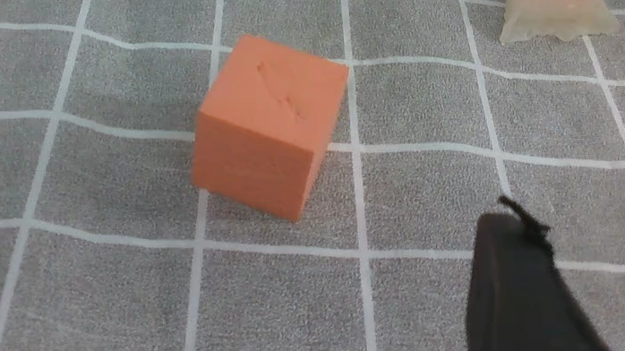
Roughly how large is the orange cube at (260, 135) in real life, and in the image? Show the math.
True size: about 4.7 cm
Opposite edges: (238, 201), (291, 48)
Apparent size = sqrt((291 - 238)^2 + (201 - 48)^2) = 162 px
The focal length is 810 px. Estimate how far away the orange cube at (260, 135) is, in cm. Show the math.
Distance from the camera = focal length * true size / apparent size = 810 * 4.7 / 162 = 23.5 cm
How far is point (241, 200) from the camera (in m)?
0.237
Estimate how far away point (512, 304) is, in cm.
9.2
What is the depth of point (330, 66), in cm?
23.7
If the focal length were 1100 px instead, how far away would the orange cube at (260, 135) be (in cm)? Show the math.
Distance from the camera = focal length * true size / apparent size = 1100 * 4.7 / 162 = 31.9 cm
